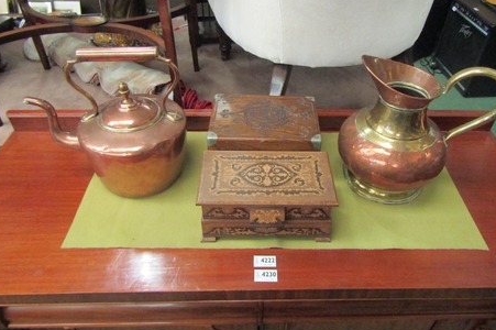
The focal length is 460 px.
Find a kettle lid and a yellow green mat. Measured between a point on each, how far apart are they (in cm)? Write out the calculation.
Kettle lid: at (129, 112), depth ≈ 92.9 cm
Yellow green mat: at (349, 218), depth ≈ 97.7 cm
Gap in the image plane ≈ 50.2 cm
Depth gap = 97.7 - 92.9 = 4.8 cm
Total distance = sqrt(gap in the image plane^2 + depth gap^2) = sqrt(50.2^2 + 4.8^2) = 50.4 cm
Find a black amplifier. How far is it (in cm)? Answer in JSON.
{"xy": [482, 43], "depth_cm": 204.4}
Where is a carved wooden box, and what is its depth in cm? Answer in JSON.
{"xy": [266, 195], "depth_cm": 88.3}
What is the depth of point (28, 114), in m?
1.20
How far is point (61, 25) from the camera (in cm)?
169.1
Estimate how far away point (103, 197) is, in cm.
101.7
